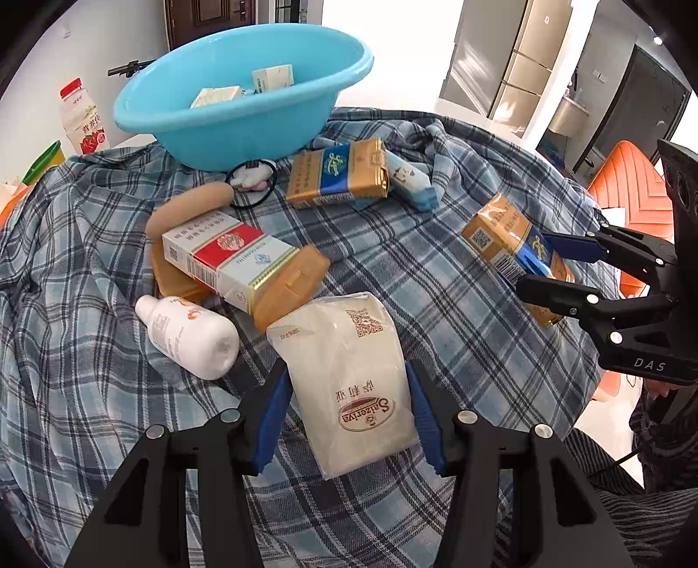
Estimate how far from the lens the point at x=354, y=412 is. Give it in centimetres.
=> About 9.9 cm
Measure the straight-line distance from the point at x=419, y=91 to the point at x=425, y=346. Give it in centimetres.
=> About 204.3 cm
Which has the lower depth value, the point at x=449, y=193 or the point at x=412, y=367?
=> The point at x=412, y=367
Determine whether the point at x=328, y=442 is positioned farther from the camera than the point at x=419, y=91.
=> Nope
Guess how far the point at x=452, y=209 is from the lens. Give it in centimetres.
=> About 25.9 cm
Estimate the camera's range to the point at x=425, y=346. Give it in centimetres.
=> About 17.8 cm
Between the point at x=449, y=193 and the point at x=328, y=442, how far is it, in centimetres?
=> About 27.6 cm
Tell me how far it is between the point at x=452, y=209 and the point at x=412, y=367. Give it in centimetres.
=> About 21.0 cm
